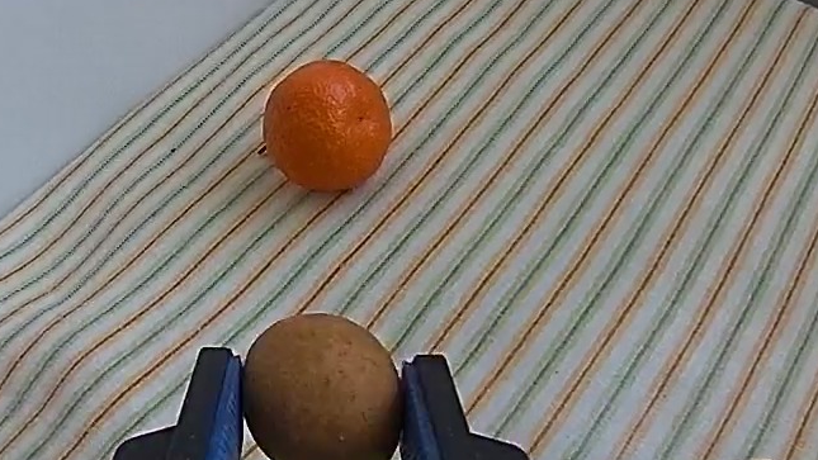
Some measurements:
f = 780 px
Query: Of the tiny orange fruit @ (x=324, y=118) and the brown fruit @ (x=324, y=416), which one is farther from the camera?
Result: tiny orange fruit
Query: How wide is the tiny orange fruit @ (x=324, y=118) from the gripper's point of view (cm)? Roughly is fine.
Result: 4
Query: Please estimate how far the tiny orange fruit @ (x=324, y=118) lies from the brown fruit @ (x=324, y=416). [cm] Roughly is fine.
Result: 12
